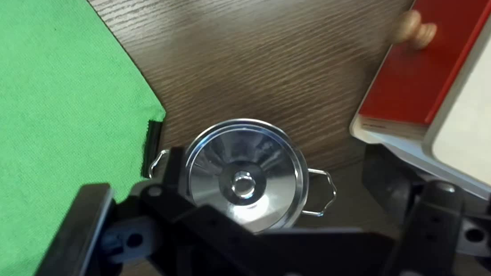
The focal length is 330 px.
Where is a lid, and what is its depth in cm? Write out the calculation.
Position in the image: (256, 152)
Edges: (191, 143), (306, 199)
Size in pixels = sqrt((306 - 191)^2 + (199 - 143)^2) = 128 px
Real size ≈ 10.2 cm
Distance = focal length * real size / size in pixels = 330 * 10.2 / 128 = 26.3 cm
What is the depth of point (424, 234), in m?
0.09
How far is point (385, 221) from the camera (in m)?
0.28
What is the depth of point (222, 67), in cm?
27.6
